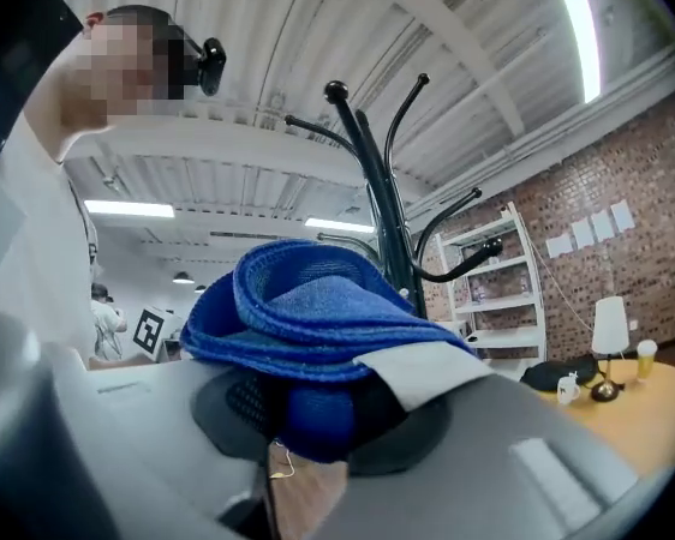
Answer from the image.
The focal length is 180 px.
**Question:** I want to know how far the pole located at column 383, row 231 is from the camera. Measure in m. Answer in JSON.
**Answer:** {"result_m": 0.26}

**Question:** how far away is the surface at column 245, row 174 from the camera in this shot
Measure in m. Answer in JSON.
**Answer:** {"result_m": 1.87}

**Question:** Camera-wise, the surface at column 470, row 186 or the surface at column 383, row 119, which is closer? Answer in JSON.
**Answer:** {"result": "surface at column 383, row 119"}

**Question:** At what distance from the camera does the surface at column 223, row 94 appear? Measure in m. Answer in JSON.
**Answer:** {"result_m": 0.88}

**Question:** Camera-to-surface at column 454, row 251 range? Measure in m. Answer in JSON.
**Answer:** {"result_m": 2.37}

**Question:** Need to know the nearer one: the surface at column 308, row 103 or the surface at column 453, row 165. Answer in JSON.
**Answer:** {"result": "surface at column 308, row 103"}

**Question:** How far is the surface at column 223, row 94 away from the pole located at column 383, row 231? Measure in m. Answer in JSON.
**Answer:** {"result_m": 1.73}

